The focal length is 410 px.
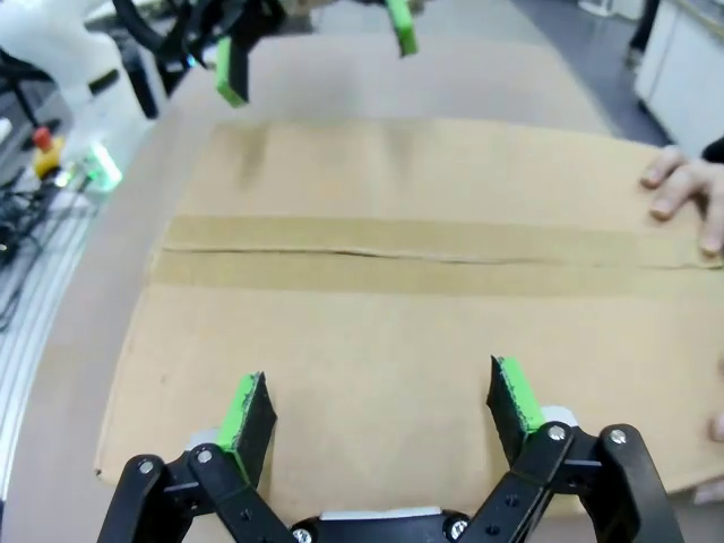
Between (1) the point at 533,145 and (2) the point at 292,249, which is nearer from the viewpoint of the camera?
(2) the point at 292,249

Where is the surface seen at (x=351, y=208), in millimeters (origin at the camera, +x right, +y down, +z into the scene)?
(-6, -36, 205)

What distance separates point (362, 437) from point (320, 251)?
0.085 metres

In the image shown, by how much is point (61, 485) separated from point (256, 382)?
242mm

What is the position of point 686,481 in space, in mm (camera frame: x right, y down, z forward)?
(127, 79, 112)

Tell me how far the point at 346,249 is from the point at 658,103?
2413 mm

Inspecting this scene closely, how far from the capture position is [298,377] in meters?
0.148

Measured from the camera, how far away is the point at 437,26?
2499 mm

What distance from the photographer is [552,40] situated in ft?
7.886

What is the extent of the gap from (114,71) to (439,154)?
54.1cm

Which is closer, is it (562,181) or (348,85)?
(562,181)

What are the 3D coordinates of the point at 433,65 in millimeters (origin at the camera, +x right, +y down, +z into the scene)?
(101, -310, 532)

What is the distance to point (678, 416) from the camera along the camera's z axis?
12.7cm

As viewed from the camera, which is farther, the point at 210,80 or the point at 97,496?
the point at 210,80

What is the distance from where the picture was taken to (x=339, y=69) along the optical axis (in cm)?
52.5

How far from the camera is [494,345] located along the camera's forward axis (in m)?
0.153

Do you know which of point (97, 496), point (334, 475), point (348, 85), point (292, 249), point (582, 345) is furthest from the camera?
point (348, 85)

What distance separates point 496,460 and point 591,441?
0.143 ft

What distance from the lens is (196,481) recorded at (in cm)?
9.0

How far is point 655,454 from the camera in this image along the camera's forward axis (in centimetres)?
12.0

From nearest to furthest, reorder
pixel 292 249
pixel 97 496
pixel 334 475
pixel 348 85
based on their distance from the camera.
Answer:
pixel 334 475, pixel 292 249, pixel 97 496, pixel 348 85

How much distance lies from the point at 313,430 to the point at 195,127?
0.443 m

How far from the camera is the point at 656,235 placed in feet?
0.608
